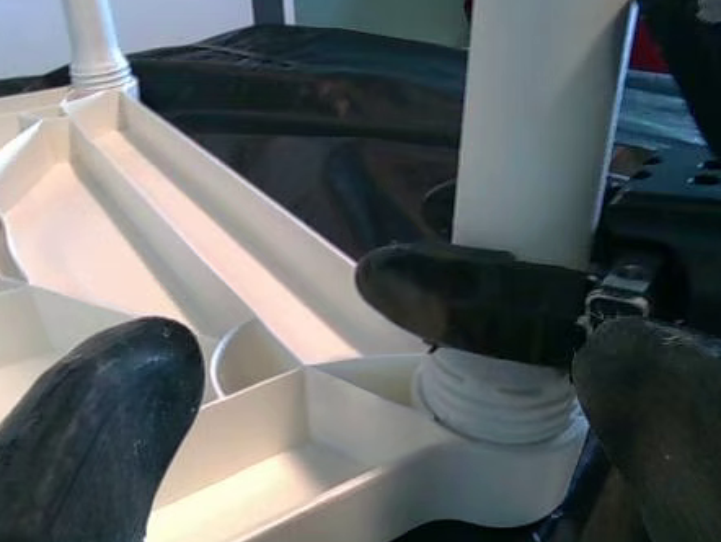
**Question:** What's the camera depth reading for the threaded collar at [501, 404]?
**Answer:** 188 mm.

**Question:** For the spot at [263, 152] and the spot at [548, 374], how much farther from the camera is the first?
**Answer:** 253 mm.

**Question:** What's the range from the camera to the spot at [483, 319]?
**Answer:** 170 mm.

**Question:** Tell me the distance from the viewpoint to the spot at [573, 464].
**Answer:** 203 mm.

